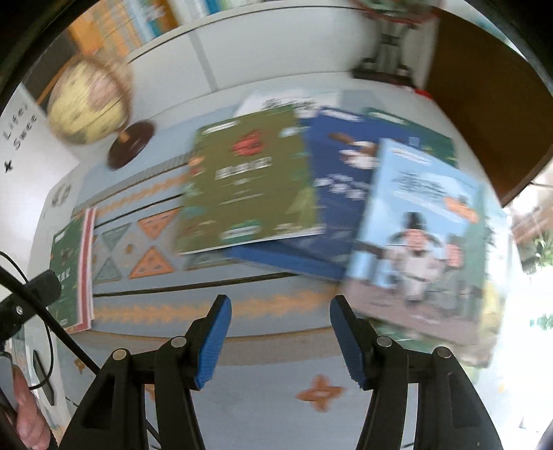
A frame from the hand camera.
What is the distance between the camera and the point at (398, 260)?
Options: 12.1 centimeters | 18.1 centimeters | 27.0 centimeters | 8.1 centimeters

18.1 centimeters

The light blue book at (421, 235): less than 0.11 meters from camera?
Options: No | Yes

No

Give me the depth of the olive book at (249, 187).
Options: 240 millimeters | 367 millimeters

240 millimeters

